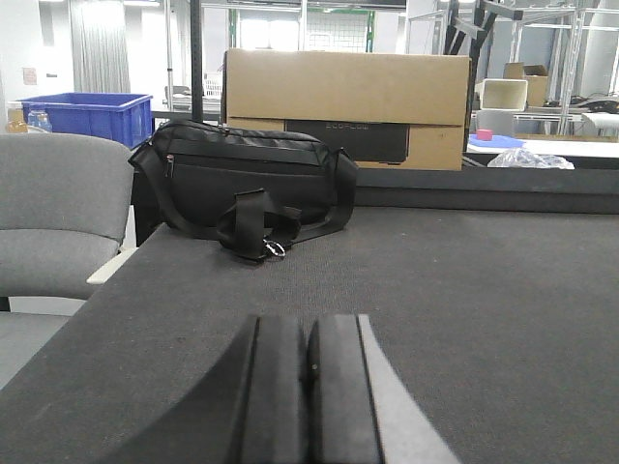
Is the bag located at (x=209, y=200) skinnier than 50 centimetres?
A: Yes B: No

A: Yes

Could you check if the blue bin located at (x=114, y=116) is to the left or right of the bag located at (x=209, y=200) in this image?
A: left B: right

A: left

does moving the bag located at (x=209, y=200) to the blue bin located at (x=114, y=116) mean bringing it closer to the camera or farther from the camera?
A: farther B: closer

A: farther

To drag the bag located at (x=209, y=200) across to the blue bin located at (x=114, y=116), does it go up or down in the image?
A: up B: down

A: up

